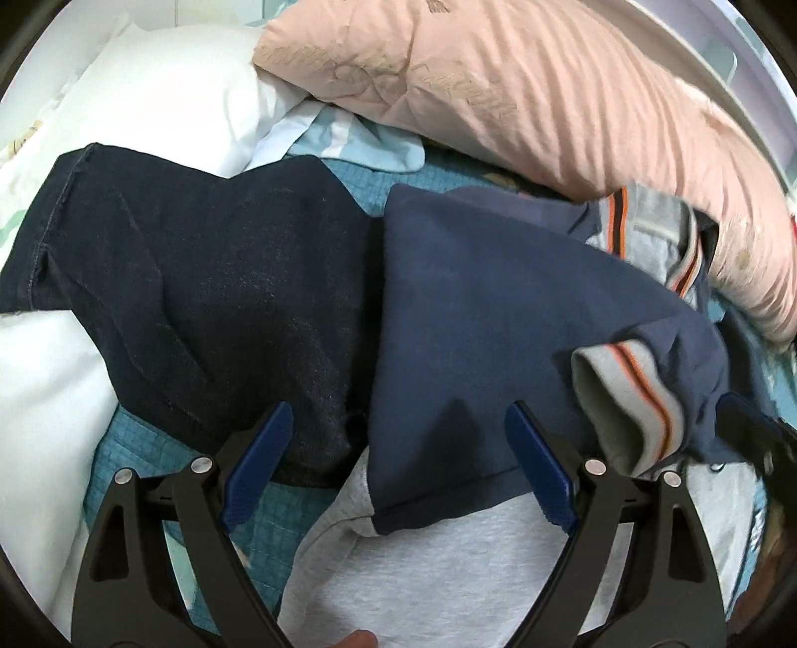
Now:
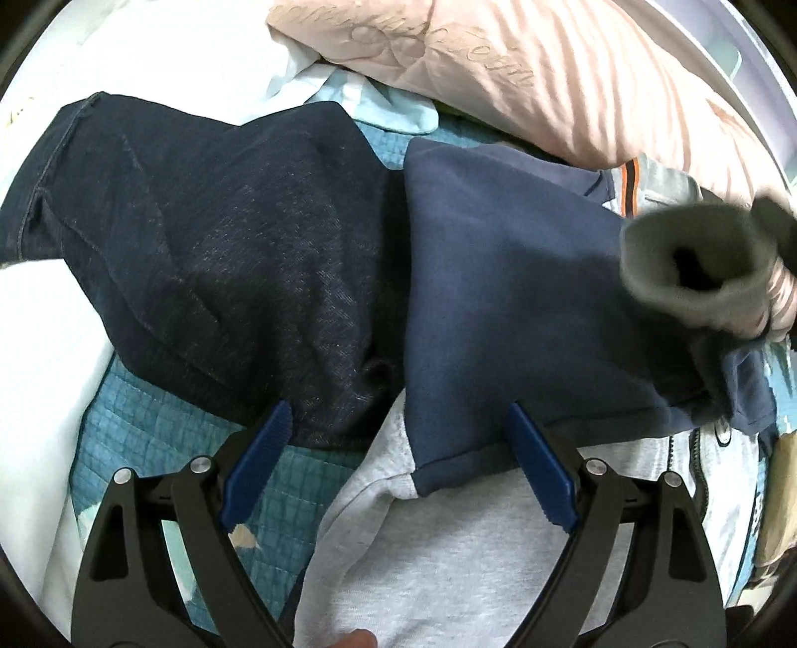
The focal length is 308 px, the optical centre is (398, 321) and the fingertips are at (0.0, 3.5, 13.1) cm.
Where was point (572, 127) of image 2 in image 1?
[558, 158]
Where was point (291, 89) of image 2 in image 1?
[281, 129]
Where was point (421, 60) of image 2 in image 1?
[403, 97]
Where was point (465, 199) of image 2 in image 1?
[442, 248]
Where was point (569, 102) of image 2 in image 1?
[555, 133]
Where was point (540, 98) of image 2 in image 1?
[525, 131]
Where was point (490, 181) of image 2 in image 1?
[469, 228]
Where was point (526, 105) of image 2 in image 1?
[511, 139]
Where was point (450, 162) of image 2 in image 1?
[430, 210]
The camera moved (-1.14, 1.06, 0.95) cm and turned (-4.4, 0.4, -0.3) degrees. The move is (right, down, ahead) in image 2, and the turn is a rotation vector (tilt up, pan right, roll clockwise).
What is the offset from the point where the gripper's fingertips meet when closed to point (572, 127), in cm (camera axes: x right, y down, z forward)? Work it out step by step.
In image 1: (558, 158)
Lens distortion: too large to triangulate
Depth by eye: about 20.0 cm
Right of the camera: about 15.4 cm
Down from the camera: about -17.2 cm
From the fingertips = (right, down, depth) - fingertips = (15.4, -17.2, 20.0) - (0.0, 3.5, 13.1) = (15.4, -20.7, 6.9) cm
If I closed now, would that point be between the fingertips? no
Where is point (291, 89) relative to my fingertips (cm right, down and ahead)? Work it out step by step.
In image 1: (281, 129)
Lens distortion: too large to triangulate
Depth by eye: about 20.0 cm
Right of the camera: about -9.4 cm
Down from the camera: about -20.3 cm
From the fingertips = (right, down, depth) - fingertips = (-9.4, -20.3, 20.0) - (0.0, 3.5, 13.1) = (-9.4, -23.8, 6.9) cm
If I closed now, would that point be between the fingertips? no
